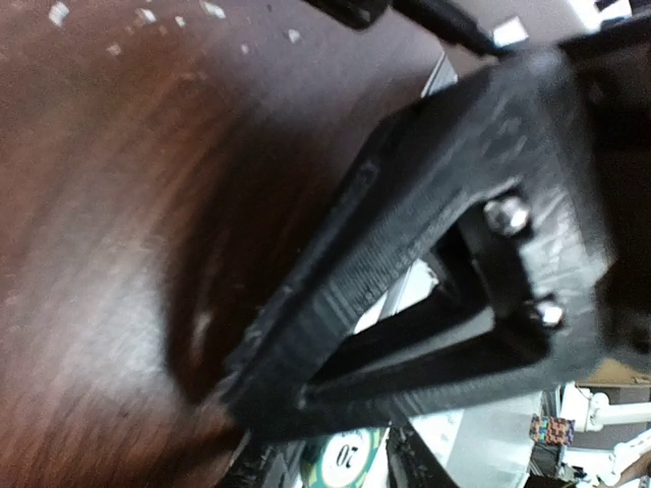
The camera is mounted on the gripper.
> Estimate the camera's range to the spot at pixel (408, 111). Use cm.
approximately 8.0 cm
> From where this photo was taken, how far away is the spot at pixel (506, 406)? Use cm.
approximately 27.7 cm
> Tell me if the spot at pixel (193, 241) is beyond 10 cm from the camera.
nope
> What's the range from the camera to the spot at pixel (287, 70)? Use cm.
approximately 10.4 cm
